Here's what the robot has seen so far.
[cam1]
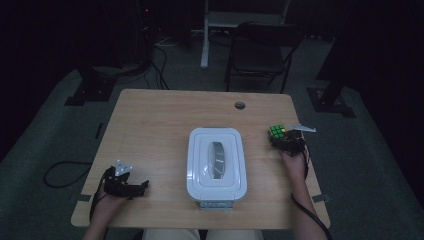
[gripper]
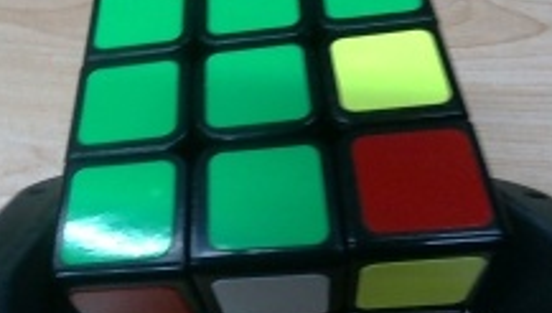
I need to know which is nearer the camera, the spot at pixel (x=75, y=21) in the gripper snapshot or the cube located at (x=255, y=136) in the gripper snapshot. the cube located at (x=255, y=136) in the gripper snapshot
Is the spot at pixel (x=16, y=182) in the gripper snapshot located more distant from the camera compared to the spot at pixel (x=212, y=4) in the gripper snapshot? yes
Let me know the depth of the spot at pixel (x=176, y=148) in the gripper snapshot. approx. 7.1 cm
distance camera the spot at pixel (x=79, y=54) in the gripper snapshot approx. 16.9 cm
